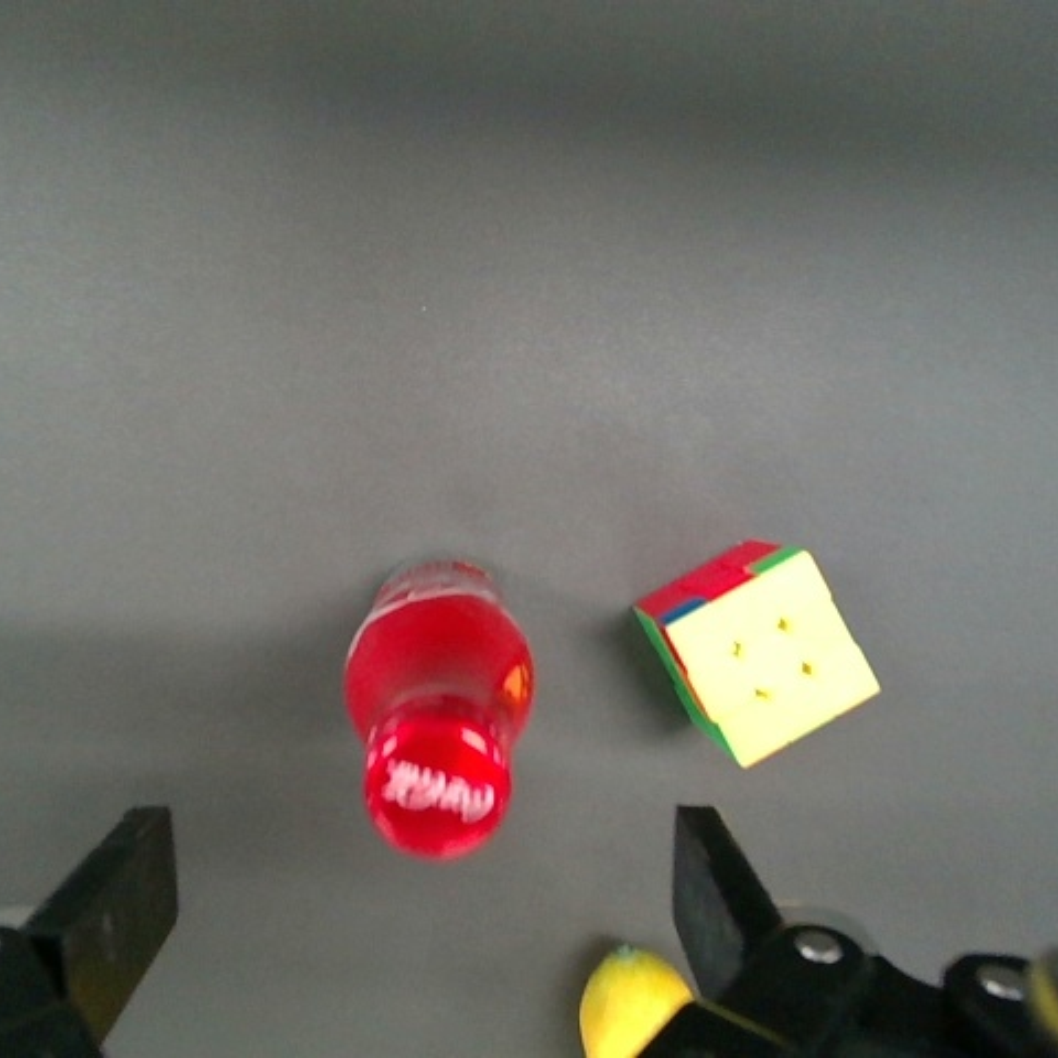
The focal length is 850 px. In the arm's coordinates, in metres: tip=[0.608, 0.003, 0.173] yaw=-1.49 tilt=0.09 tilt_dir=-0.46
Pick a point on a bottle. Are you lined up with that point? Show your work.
Bottle: at (439, 719)
Spot straight below the gripper: (415, 821)
Error right in the picture ~ 0.004 m
Error up in the picture ~ 0.017 m
Picture right, in the arm's axes = (cos(yaw), sin(yaw)) = (cos(-1.49), sin(-1.49)) = (0.081, -0.997)
Picture up, in the arm's axes = (-sin(yaw), cos(yaw)) = (0.997, 0.081)
Move = error right * picture right + error up * picture up = 0.004 * (0.081, -0.997) + 0.017 * (0.997, 0.081) = (0.017, -0.003) m
New position = tip + move = (0.608, 0.003) + (0.017, -0.003) = (0.625, 0.000) m
Distance to move = sqrt(0.017**2 + (-0.003)**2) = 0.017 m
Lined up (within 0.02 m)? 0.017 < 0.02, so yes
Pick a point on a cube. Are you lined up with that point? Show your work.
Cube: at (754, 655)
Spot straight below the gripper: (415, 821)
Error right in the picture ~ 0.111 m
Error up in the picture ~ 0.001 m
Picture right, in the arm's axes = (cos(yaw), sin(yaw)) = (cos(-1.49), sin(-1.49)) = (0.081, -0.997)
Picture up, in the arm's axes = (-sin(yaw), cos(yaw)) = (0.997, 0.081)
Move = error right * picture right + error up * picture up = 0.111 * (0.081, -0.997) + 0.001 * (0.997, 0.081) = (0.010, -0.111) m
New position = tip + move = (0.608, 0.003) + (0.010, -0.111) = (0.618, -0.108) m
Distance to move = sqrt(0.010**2 + (-0.111)**2) = 0.111 m
Lined up (within 0.02 m)? 0.111 >= 0.02, so no
